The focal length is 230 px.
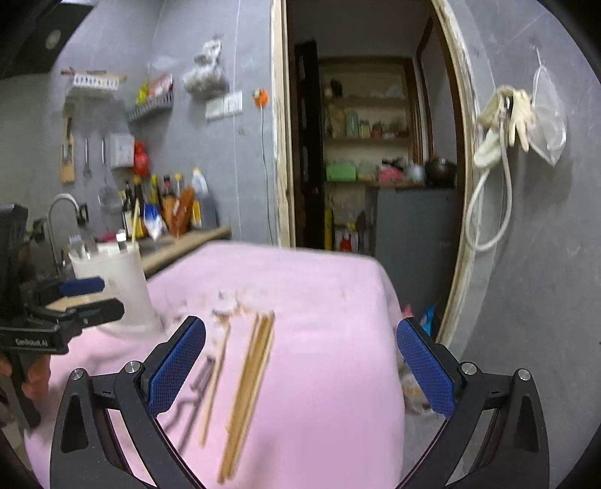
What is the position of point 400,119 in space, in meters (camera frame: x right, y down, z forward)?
(0.921, -1.184, 1.679)

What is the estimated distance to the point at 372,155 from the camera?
185.7 cm

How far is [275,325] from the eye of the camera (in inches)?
11.93

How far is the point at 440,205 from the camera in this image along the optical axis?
100.2cm

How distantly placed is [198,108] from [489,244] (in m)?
1.224

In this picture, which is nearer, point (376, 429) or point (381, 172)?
point (376, 429)

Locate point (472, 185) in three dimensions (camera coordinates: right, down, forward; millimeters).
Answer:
(618, -234, 622)

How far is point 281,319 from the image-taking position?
1.039 feet

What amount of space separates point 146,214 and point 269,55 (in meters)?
0.791

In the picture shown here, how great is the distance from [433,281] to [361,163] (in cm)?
124.4

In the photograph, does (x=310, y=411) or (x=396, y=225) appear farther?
(x=396, y=225)

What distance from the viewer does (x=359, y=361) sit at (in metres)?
0.223

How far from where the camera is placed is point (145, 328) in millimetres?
255

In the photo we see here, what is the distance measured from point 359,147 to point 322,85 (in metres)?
0.689

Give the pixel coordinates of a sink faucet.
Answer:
(64, 196)

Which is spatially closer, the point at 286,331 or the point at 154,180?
the point at 286,331

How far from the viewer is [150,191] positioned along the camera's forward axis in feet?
2.798

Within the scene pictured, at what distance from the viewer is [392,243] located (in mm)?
1110
